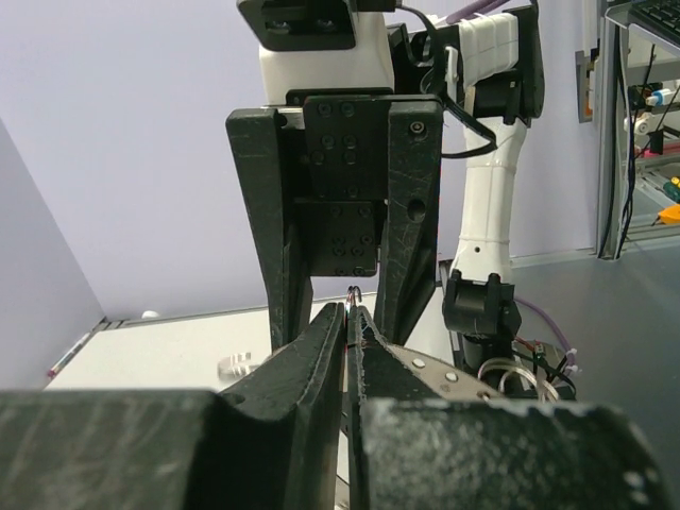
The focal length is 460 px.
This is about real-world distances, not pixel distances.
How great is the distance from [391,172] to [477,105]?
372 mm

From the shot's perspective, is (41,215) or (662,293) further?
(41,215)

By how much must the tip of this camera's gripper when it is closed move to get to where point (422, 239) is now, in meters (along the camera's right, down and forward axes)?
(0.035, -0.026, 0.057)

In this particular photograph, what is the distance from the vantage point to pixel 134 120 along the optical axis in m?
0.840

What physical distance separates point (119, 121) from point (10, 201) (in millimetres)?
248

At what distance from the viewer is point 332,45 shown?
0.647 ft

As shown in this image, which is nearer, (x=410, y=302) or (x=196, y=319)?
(x=410, y=302)

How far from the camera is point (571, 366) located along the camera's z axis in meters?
0.579

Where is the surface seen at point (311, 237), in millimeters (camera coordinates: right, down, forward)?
(-14, -9, 239)

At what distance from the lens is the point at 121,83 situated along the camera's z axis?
2.665 feet

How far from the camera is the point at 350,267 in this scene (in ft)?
0.812

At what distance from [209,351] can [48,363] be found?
34.1 cm

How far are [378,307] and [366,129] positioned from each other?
78 millimetres

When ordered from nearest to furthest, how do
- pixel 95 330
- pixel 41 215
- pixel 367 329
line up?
pixel 367 329
pixel 41 215
pixel 95 330

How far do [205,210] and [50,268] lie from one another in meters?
0.332

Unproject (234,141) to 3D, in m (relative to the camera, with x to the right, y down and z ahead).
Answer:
(-0.045, -0.049, 0.201)

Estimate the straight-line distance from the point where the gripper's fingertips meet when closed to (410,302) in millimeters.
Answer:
69

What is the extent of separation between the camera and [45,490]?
1.19 inches

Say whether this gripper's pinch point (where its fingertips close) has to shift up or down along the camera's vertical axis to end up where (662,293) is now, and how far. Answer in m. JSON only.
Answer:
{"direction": "down", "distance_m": 0.040}

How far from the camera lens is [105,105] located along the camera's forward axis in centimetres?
83.4

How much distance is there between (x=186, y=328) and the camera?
898mm

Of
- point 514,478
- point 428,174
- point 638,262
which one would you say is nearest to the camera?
point 514,478

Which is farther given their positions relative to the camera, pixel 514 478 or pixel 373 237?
pixel 373 237

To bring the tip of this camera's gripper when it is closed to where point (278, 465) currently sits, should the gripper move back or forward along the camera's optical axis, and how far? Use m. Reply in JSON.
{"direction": "back", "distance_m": 0.098}

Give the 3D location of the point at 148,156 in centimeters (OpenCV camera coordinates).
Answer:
(-35.4, -18.2, 86.8)

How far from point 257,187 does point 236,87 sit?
653 millimetres

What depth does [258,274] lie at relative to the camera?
0.951 metres
